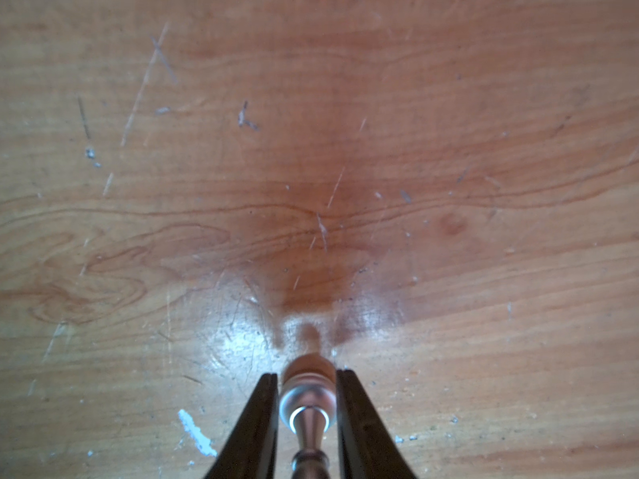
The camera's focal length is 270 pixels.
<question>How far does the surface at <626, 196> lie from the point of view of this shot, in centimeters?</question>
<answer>10.1 centimeters</answer>
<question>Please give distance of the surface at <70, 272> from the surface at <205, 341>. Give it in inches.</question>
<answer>2.1 inches</answer>
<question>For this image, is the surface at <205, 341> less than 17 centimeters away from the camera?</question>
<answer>yes</answer>
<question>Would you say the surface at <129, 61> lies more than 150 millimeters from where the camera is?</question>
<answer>no</answer>
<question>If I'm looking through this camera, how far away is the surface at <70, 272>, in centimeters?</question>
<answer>9.5 centimeters</answer>
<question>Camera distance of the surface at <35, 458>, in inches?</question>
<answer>4.7 inches</answer>
